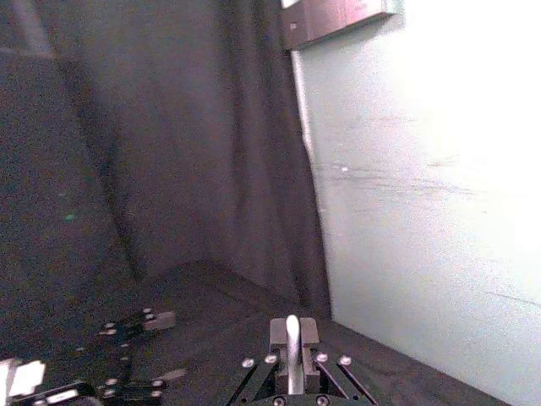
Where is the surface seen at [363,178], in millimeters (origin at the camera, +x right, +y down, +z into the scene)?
(220, -57, 781)

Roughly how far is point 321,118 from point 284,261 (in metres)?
0.400

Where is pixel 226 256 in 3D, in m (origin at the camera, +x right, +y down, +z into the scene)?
(-0.119, 0.145, 0.904)

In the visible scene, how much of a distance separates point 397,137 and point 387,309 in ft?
1.410

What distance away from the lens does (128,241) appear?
30.81 inches

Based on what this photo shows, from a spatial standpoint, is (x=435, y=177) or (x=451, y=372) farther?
(x=451, y=372)

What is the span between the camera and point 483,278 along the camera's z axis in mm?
634

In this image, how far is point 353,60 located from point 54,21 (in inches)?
23.51

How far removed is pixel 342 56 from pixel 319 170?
0.928 ft

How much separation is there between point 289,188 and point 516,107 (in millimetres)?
503

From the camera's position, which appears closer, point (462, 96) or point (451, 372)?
point (462, 96)

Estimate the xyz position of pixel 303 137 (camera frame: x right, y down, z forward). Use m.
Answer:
(0.087, -0.169, 0.858)

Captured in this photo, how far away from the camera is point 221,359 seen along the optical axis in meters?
0.494

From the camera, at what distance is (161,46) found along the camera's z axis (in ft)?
2.394

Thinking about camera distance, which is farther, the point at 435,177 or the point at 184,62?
the point at 184,62

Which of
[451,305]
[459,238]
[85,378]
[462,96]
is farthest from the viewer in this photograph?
[451,305]

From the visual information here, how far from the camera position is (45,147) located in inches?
25.68

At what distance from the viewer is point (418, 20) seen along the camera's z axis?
23.28 inches

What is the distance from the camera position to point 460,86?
1.880 ft

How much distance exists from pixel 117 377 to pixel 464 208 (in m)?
0.620

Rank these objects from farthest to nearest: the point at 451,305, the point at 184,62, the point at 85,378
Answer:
1. the point at 184,62
2. the point at 451,305
3. the point at 85,378

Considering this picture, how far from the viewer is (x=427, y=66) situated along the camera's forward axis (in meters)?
0.604

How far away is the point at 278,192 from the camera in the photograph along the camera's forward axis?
890mm
